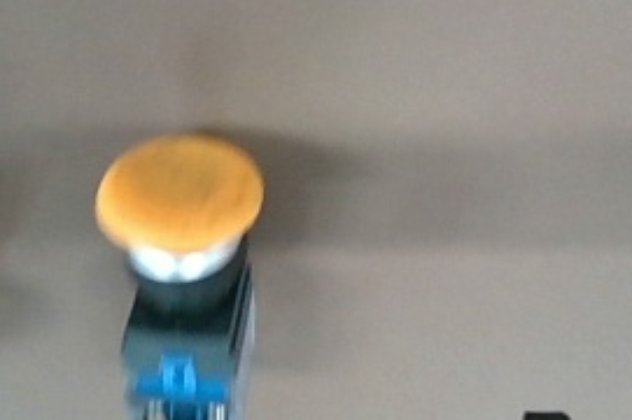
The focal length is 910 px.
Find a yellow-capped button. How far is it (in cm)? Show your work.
Position in the image: (183, 194)
Opposite edges: (99, 194), (262, 194)
Size in pixels = 262 - 99 = 163 px
Actual size ~ 3.8 cm
Depth = focal length * actual size / size in pixels = 910 * 3.8 / 163 = 21.2 cm
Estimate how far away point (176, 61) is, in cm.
22.9
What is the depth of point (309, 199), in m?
0.246
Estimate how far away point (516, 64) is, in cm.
22.4
